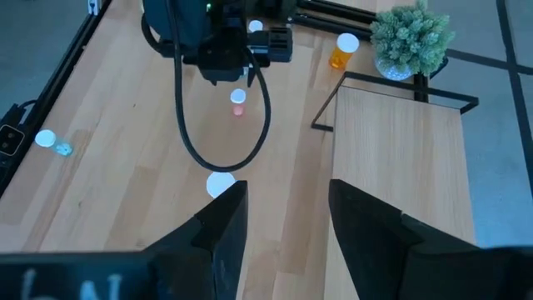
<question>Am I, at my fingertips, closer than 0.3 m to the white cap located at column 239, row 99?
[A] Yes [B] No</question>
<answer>B</answer>
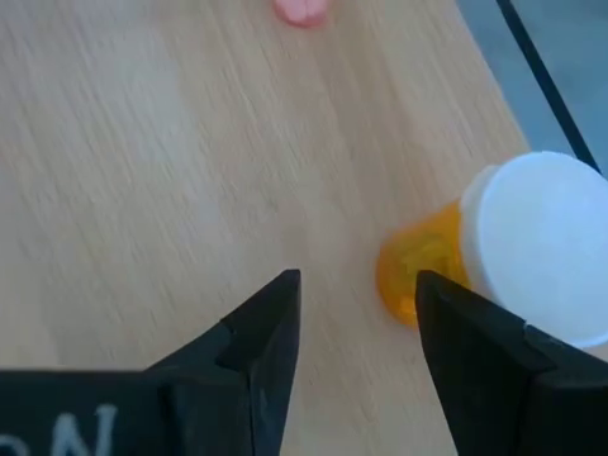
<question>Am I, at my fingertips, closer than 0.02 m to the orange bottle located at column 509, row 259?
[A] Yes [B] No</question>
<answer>B</answer>
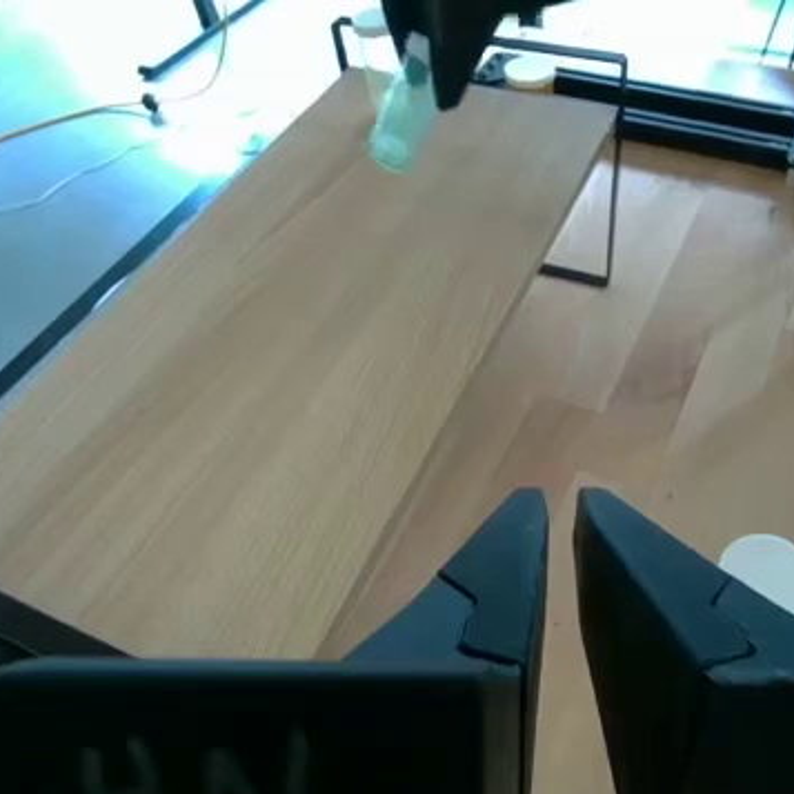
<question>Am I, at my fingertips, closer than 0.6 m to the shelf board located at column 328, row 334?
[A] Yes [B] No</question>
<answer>A</answer>
